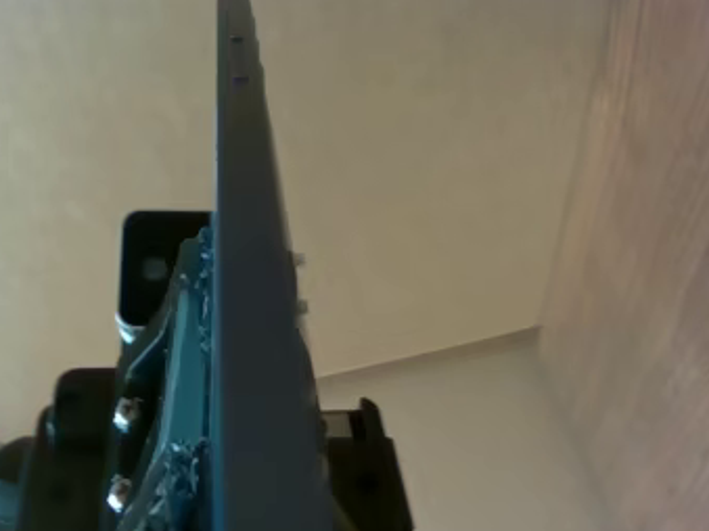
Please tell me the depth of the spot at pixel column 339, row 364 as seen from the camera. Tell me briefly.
Looks like 93.5 cm.
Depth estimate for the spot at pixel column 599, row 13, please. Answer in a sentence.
Its depth is about 53.5 cm.
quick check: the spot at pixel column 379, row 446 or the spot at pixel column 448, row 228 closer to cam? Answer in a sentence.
It's the spot at pixel column 379, row 446.
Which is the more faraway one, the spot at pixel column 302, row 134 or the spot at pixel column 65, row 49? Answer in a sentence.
I think the spot at pixel column 302, row 134.
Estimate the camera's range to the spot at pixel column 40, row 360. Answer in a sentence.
Its depth is about 76.0 cm.
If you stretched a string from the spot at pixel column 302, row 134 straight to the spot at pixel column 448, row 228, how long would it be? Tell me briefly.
About 22.7 cm apart.
